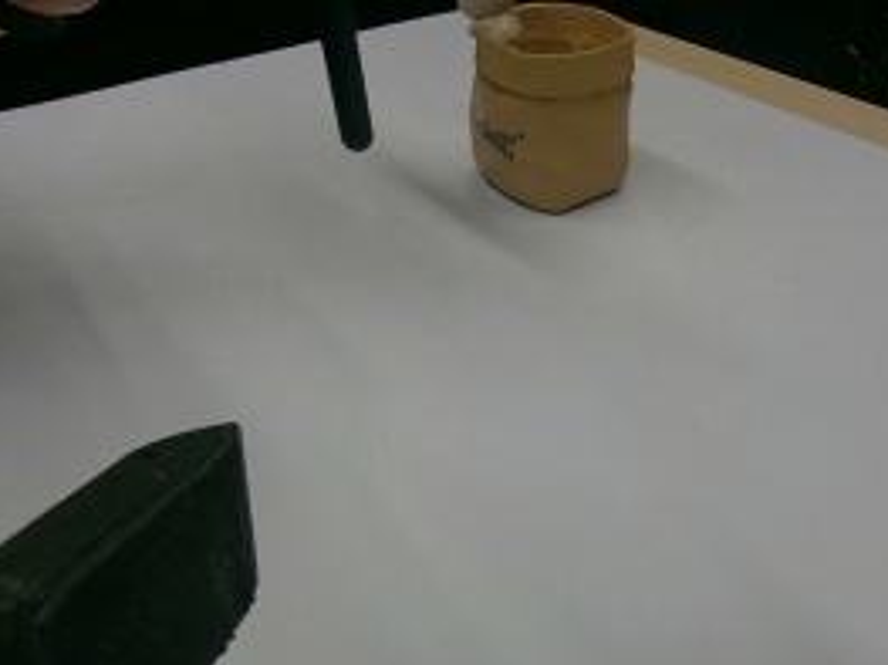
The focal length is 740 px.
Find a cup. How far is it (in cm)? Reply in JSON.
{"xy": [555, 106], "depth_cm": 32.6}
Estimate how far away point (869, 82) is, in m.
1.75
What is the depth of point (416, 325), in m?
0.30
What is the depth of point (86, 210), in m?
0.38
